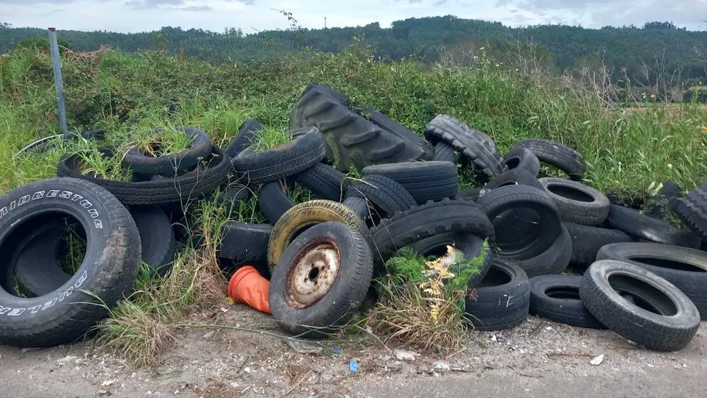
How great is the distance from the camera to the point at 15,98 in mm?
9680

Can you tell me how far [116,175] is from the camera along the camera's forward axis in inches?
220

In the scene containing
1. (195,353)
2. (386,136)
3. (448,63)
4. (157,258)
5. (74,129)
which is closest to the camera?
(195,353)

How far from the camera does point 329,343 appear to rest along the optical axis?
4.21m

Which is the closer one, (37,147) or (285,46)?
(37,147)

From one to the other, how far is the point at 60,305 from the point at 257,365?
1.41m

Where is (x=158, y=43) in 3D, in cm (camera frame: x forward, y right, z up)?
(1239, -399, 318)

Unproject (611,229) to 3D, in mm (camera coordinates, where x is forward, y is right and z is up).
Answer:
(5992, 2558, -307)

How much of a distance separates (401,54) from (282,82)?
2.98 metres

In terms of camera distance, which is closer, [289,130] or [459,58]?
[289,130]

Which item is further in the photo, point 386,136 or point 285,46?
point 285,46

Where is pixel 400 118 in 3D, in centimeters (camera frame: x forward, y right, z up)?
(820, 63, 109)

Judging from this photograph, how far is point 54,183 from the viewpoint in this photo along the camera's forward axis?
479 centimetres

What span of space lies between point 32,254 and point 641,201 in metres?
5.90

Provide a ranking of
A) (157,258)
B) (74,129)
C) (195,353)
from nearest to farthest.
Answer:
1. (195,353)
2. (157,258)
3. (74,129)

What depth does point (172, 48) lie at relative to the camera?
489 inches

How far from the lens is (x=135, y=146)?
5.77 meters

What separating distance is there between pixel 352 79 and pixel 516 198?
13.0 ft

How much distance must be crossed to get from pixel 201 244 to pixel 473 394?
2726 millimetres

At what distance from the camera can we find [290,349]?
4168mm

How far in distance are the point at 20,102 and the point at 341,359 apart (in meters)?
7.88

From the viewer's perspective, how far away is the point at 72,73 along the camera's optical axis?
9469 mm

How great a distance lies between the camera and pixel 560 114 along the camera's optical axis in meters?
8.48
